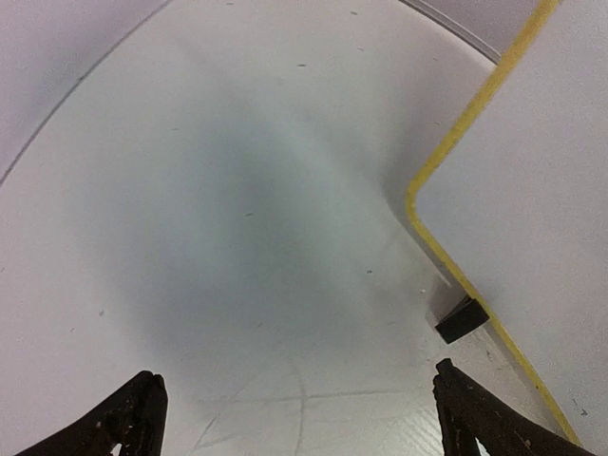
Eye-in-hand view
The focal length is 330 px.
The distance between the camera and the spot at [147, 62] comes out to 282 millimeters.
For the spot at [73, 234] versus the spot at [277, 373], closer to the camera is the spot at [277, 373].
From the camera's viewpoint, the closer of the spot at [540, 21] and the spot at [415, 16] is the spot at [540, 21].
